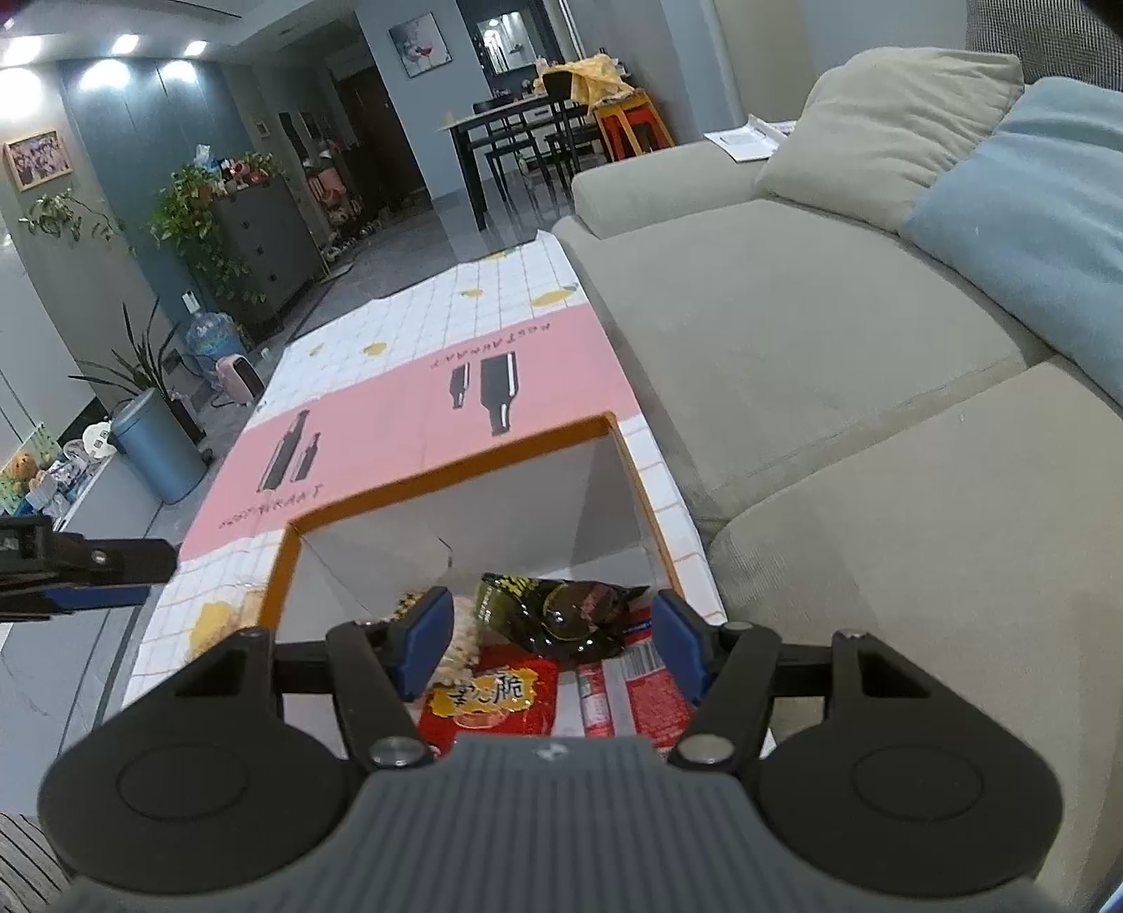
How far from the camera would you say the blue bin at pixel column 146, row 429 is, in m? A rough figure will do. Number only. 1.45
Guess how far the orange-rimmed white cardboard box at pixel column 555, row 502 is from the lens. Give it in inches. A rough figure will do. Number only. 13
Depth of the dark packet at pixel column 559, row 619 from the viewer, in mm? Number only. 293
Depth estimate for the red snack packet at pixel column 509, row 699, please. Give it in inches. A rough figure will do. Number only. 11
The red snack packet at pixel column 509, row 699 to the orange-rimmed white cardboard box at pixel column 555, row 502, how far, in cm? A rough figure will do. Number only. 12
